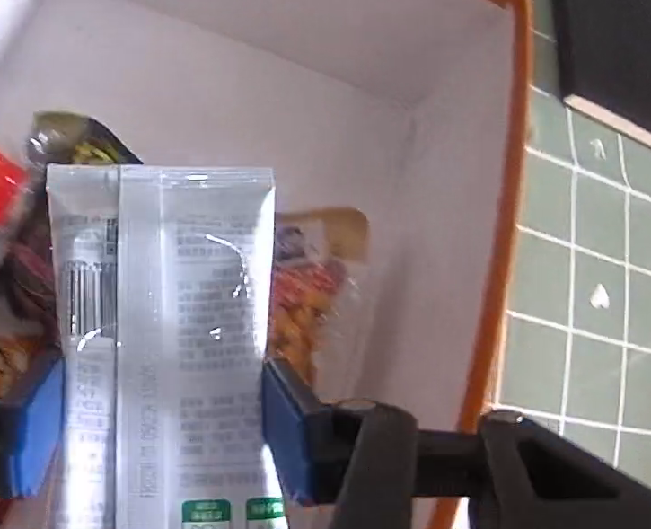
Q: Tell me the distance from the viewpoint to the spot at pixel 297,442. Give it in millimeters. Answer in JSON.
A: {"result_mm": 110}
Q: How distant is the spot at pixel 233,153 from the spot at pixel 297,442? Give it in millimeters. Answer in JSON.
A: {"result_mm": 228}
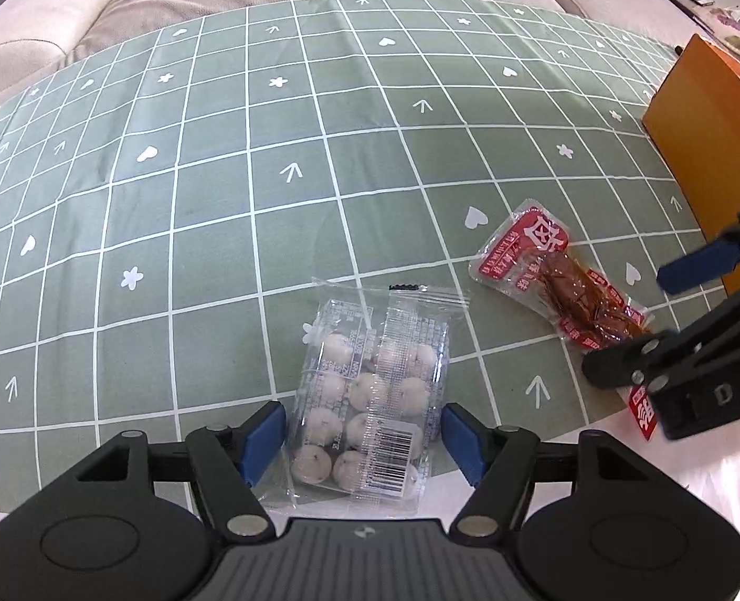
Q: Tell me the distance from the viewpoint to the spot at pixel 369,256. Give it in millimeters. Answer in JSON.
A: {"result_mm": 195}
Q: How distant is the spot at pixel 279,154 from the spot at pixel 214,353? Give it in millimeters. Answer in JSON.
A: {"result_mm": 125}
